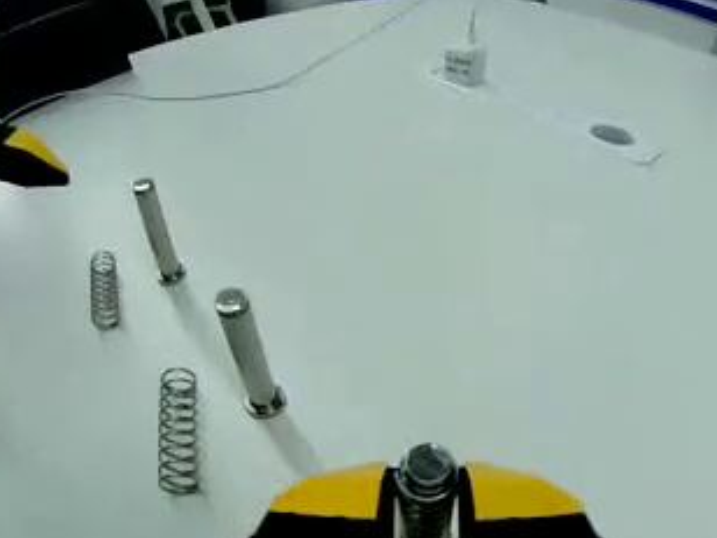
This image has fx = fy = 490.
Query: Depth reading at the spot at pixel (299, 434)? Reply in plain English.
Result: 180 mm or so.
Query: Do you think the spot at pixel (159, 350) or the spot at pixel (308, 57) is closer to the camera? Reply in plain English.
Result: The spot at pixel (159, 350) is the nearer one.
Query: Report the point-to-point distance between the spot at pixel (40, 289) and the spot at pixel (308, 57). Reply in plain English.
Result: Around 441 mm, point to point.
Query: What's the range from the camera to the spot at pixel (40, 289)? Reply in plain English.
Result: Roughly 251 mm.
Query: What's the camera depth reading for the spot at pixel (215, 227)? Reply in plain English.
Result: 290 mm from the camera.
